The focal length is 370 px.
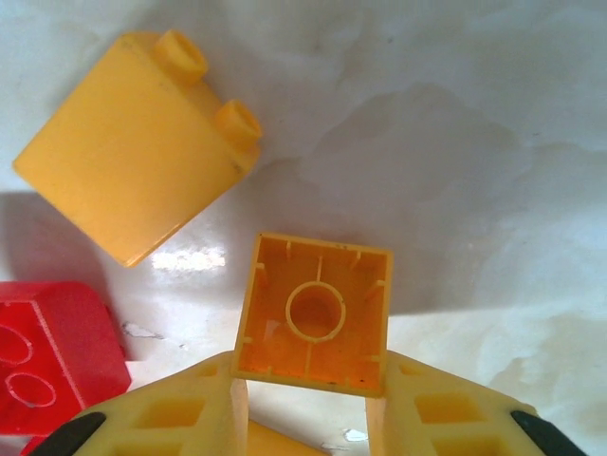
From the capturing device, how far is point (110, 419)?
0.203ft

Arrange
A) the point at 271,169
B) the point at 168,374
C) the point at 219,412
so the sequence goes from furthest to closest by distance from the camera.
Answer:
the point at 168,374
the point at 271,169
the point at 219,412

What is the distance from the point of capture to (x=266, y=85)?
7.9 centimetres

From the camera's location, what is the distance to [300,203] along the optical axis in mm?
91

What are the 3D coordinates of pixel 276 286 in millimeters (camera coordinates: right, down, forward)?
(-7, 13, 91)

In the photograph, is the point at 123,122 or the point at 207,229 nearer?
the point at 123,122

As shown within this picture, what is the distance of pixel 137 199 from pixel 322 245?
0.132 ft

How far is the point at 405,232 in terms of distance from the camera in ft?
0.303

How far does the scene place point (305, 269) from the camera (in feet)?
0.299

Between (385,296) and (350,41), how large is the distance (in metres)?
0.053

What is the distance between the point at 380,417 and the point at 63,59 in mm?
98

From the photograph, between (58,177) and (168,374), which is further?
(168,374)

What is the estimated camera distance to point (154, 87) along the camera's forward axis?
6.6 centimetres

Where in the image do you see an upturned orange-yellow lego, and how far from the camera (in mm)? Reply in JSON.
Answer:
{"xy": [316, 313], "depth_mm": 92}

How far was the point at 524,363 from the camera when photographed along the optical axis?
0.360ft

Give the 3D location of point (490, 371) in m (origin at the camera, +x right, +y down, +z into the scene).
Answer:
(0.057, 0.042, 0.112)

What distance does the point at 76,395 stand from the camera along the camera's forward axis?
92 millimetres
